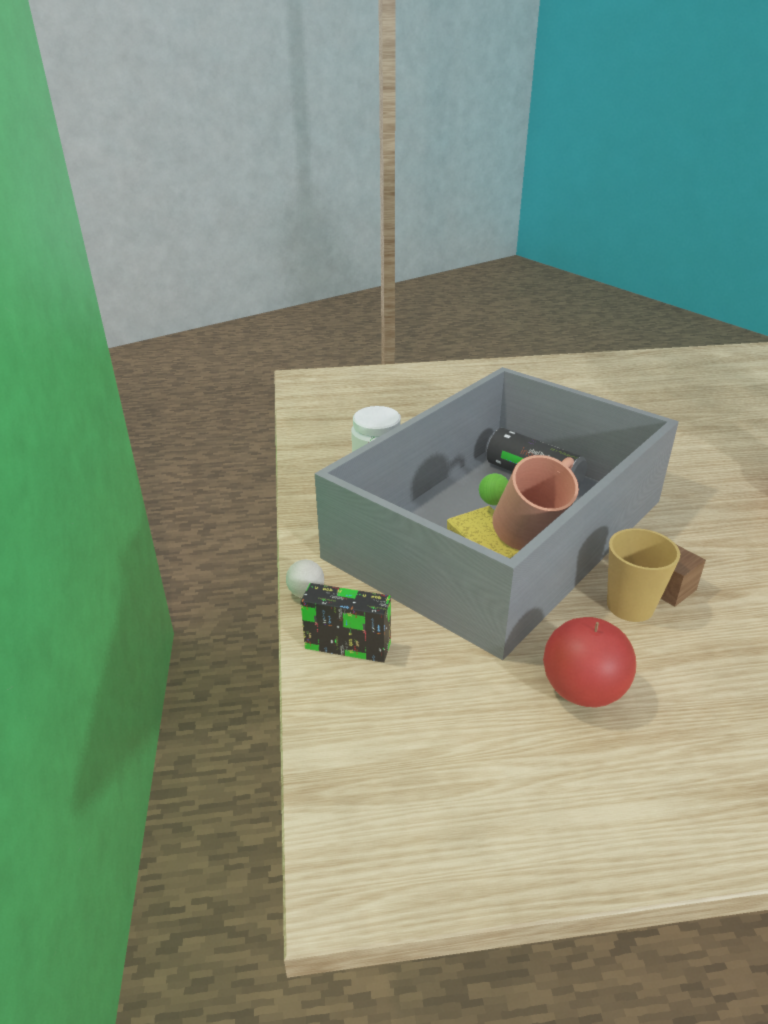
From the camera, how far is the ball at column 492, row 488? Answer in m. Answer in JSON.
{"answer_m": 0.872}
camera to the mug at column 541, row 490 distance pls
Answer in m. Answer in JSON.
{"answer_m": 0.859}
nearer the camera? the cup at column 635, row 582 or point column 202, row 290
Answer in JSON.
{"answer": "cup at column 635, row 582"}
